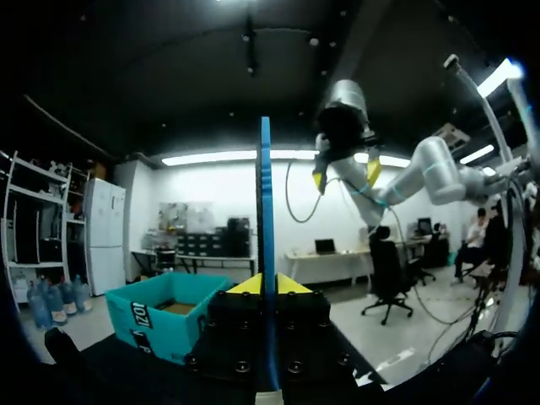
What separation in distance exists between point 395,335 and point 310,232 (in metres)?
2.28

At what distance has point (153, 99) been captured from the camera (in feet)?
7.01

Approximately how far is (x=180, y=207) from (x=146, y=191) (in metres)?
0.94

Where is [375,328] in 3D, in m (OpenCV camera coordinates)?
(1.097, 1.277, 1.309)

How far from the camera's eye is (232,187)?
3.27 metres

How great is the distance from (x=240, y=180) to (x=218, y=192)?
486mm

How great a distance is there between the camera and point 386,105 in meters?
2.41

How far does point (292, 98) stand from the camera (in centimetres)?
259.5

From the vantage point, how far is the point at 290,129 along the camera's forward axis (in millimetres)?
3146

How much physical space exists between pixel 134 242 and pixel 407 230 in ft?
19.05

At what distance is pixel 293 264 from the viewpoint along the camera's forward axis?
305.8 centimetres

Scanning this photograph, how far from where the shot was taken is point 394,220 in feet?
10.54

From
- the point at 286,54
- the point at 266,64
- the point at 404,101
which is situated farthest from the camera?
the point at 404,101

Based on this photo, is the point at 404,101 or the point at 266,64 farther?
the point at 404,101

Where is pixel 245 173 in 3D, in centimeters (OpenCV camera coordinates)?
(-48.6, -64.4, 333.3)

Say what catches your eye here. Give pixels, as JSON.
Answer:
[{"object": "insole", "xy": [266, 212]}]

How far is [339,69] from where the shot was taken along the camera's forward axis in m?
1.56

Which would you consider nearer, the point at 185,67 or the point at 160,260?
the point at 185,67
